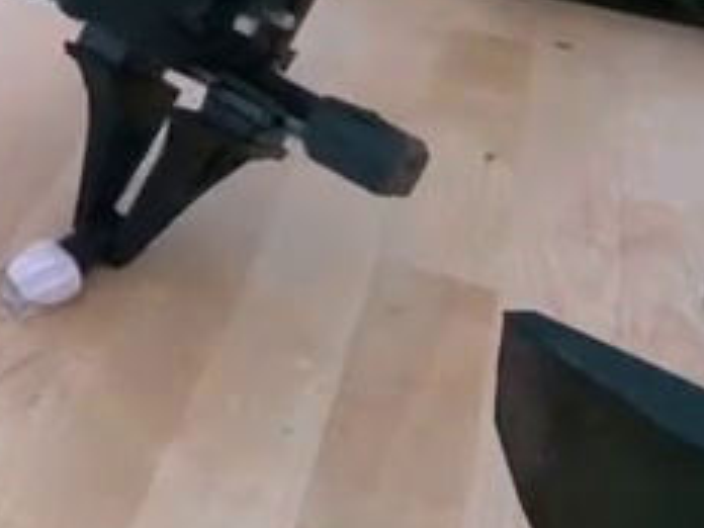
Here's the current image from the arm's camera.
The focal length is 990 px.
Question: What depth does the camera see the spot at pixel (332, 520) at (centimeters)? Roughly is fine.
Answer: 32 cm.

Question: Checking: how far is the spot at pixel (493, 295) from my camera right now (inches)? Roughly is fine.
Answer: 16 in.

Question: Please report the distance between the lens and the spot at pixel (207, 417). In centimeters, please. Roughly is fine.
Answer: 34 cm.

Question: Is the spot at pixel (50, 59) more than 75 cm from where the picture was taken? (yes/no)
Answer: No.

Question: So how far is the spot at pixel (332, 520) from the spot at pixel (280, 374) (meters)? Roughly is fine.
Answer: 0.06 m.

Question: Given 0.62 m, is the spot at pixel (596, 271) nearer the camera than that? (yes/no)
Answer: Yes.

